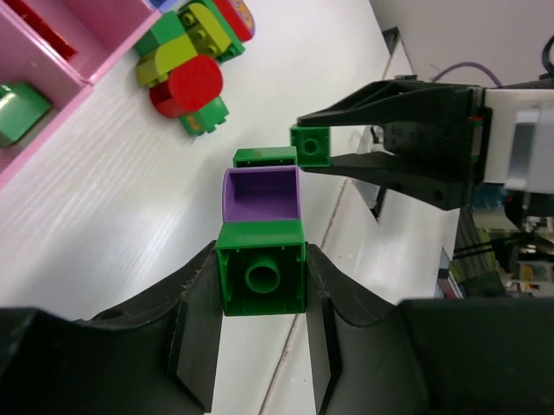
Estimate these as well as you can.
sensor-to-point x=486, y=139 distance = 0.22 m
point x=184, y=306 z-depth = 0.08 m
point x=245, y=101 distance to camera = 0.38 m
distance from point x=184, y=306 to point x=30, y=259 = 0.20 m
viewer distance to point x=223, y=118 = 0.32 m
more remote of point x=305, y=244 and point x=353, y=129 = Point x=353, y=129
